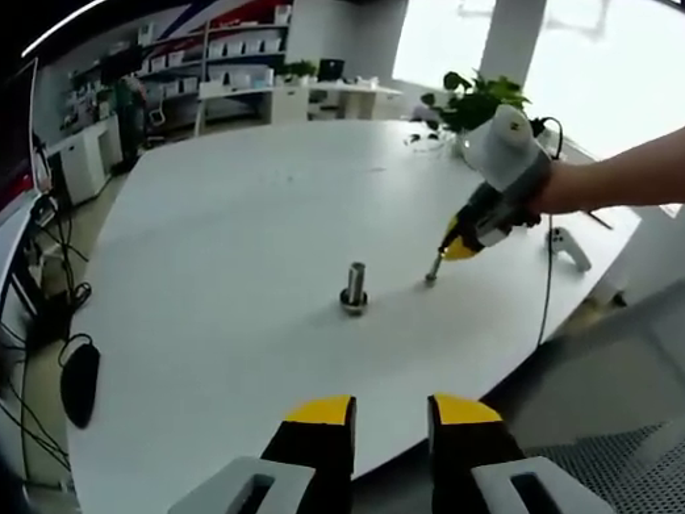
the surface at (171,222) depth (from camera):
475 mm.
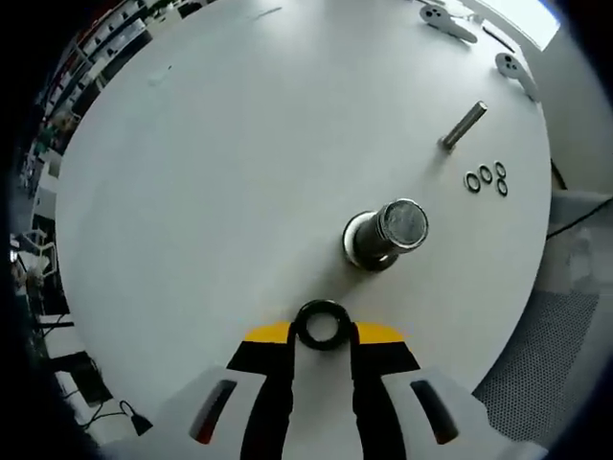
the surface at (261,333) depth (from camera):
87 mm.
